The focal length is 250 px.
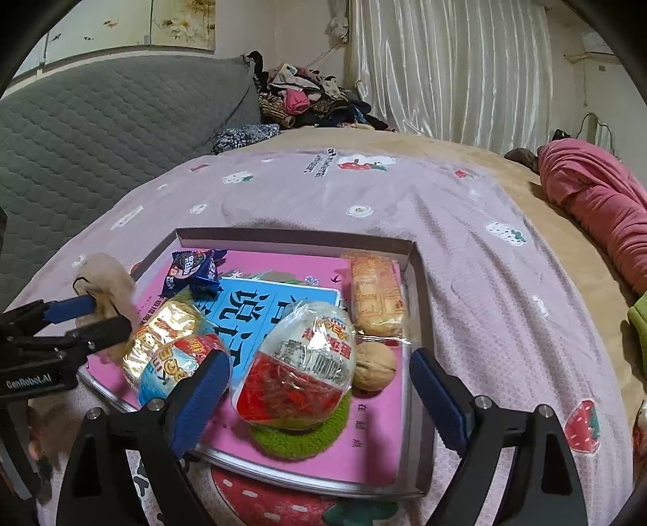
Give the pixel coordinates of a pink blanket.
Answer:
[595, 211]

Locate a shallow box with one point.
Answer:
(416, 283)

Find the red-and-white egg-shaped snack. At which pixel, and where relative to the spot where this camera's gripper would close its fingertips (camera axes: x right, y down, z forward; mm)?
(299,368), offset (-11, 3, -20)

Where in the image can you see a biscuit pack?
(375, 295)

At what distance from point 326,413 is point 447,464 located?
0.09 meters

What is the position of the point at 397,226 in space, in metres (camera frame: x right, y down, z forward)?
(0.097, -0.072, 0.301)

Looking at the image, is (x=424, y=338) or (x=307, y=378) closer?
(x=307, y=378)

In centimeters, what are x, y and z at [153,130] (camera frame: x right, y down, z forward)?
(-61.2, -55.4, 62.0)

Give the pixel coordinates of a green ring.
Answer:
[299, 438]

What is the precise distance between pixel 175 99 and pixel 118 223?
27.81 inches

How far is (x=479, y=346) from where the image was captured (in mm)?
171

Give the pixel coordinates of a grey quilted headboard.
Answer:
(101,129)

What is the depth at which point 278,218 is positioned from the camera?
0.33 metres

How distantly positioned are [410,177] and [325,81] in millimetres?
1672

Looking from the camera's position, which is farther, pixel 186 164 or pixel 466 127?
pixel 466 127

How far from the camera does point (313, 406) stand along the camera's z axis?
0.11 meters

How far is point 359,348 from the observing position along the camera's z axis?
15.8 centimetres

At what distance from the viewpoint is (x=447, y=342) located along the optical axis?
180 mm

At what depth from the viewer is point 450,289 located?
0.728ft

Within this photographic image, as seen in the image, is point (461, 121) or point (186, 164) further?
point (461, 121)

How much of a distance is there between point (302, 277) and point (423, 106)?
2313mm

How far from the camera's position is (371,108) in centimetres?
180.1

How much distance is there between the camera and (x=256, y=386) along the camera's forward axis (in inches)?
4.48
